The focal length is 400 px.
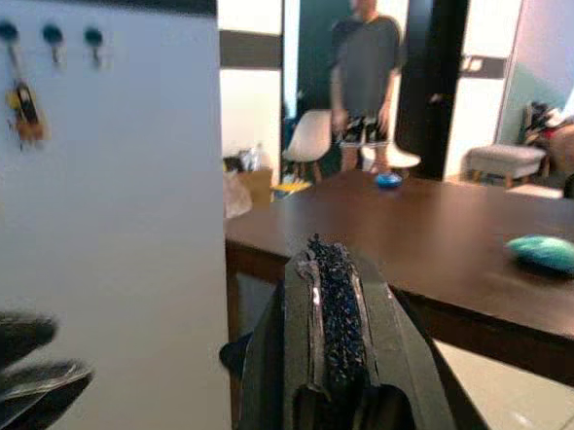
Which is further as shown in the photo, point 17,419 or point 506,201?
point 506,201

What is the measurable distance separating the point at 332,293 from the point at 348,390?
2.2cm

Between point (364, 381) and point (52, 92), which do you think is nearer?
point (364, 381)

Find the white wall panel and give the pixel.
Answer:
[121, 179]

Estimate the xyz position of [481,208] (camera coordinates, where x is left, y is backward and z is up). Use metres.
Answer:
(-0.443, -0.900, 0.014)

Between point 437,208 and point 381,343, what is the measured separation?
2.902 ft

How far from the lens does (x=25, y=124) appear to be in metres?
0.439

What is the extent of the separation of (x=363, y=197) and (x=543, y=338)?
0.516 m

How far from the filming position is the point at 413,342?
0.250 feet

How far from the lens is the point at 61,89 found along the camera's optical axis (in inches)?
17.92

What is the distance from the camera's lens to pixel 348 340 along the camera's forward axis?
0.073 m

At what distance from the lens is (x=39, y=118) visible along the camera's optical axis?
17.58 inches

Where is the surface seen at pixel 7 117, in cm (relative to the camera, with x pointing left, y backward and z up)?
(30.7, -42.9, 10.7)

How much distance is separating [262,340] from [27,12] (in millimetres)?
503

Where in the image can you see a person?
(365, 72)

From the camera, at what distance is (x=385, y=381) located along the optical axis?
66mm

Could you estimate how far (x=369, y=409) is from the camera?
6.6cm

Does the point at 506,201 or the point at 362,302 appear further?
the point at 506,201

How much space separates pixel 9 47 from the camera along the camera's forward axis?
41.9 cm
